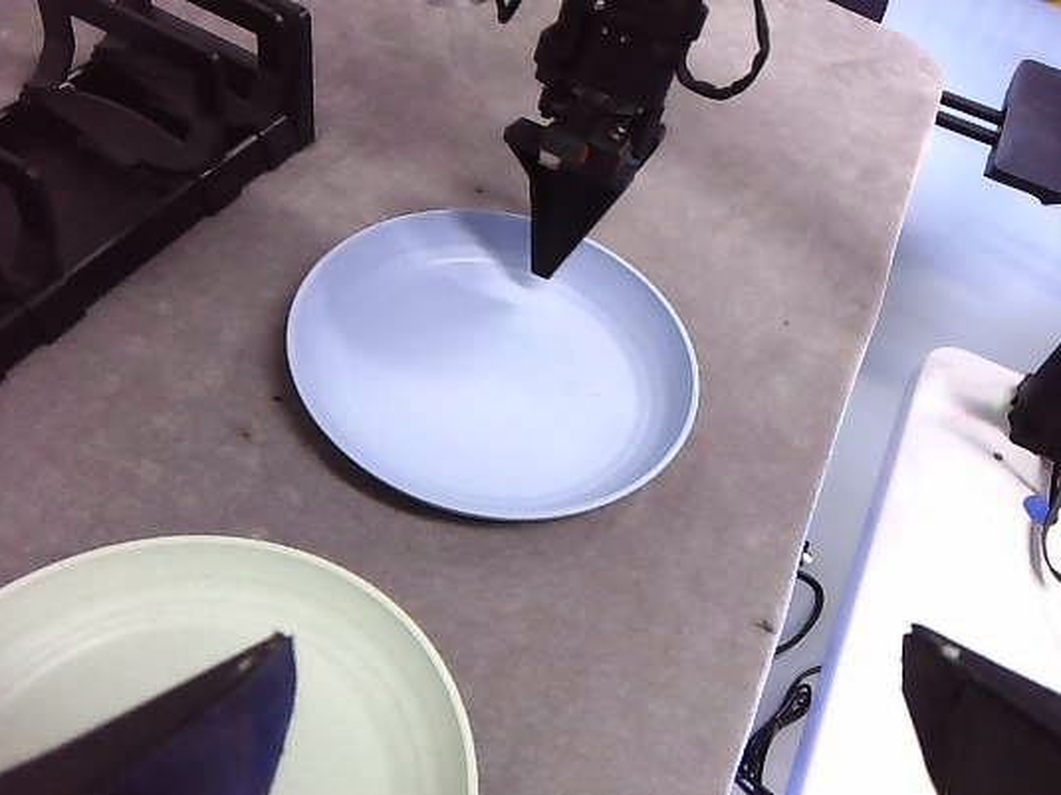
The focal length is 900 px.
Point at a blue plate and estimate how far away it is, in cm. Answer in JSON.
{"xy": [476, 377], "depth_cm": 45.4}
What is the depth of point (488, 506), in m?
0.408
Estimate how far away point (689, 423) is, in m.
0.444
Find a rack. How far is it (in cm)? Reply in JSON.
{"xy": [90, 159], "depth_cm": 46.5}
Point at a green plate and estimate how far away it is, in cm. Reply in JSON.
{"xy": [149, 655], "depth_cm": 33.7}
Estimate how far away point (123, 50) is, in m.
0.483
